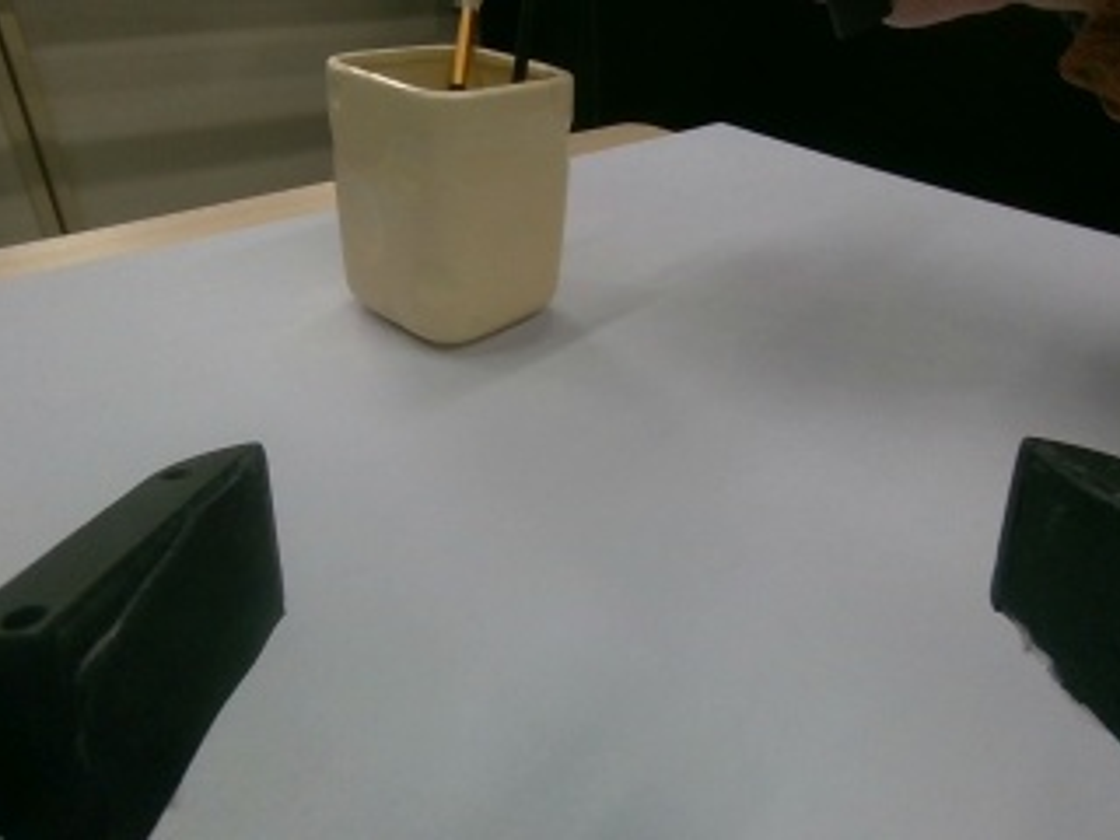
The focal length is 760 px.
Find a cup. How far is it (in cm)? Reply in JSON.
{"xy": [449, 155], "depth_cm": 28.2}
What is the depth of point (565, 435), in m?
0.291
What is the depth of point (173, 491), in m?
0.079
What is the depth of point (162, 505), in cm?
7.6
